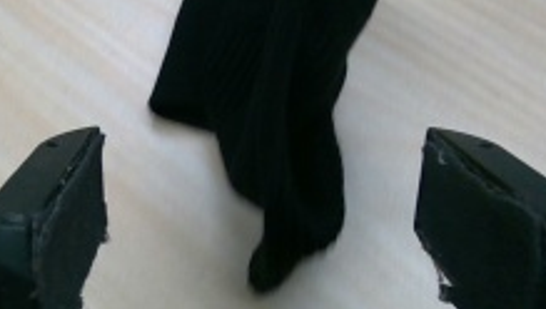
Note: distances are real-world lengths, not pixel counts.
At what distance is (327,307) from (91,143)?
102mm

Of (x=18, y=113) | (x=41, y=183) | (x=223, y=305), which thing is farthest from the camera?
(x=18, y=113)

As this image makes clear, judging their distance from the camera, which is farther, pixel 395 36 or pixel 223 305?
pixel 395 36

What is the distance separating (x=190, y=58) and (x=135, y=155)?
39mm

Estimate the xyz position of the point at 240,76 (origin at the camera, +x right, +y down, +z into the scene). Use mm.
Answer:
(-11, -25, 170)

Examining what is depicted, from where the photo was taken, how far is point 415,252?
0.177 metres

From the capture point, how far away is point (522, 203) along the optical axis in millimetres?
78

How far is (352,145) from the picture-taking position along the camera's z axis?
0.192 meters

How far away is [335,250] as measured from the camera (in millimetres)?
175

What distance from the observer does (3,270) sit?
66 mm

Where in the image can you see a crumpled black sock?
(282, 83)

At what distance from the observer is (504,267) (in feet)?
0.263

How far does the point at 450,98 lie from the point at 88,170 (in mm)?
151

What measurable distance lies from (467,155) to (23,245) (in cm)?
6.8

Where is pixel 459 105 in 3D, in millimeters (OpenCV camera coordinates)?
(66, -18, 202)

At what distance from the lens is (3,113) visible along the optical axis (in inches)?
7.34

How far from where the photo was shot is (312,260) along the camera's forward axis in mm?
173

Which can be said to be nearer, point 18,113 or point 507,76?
point 18,113
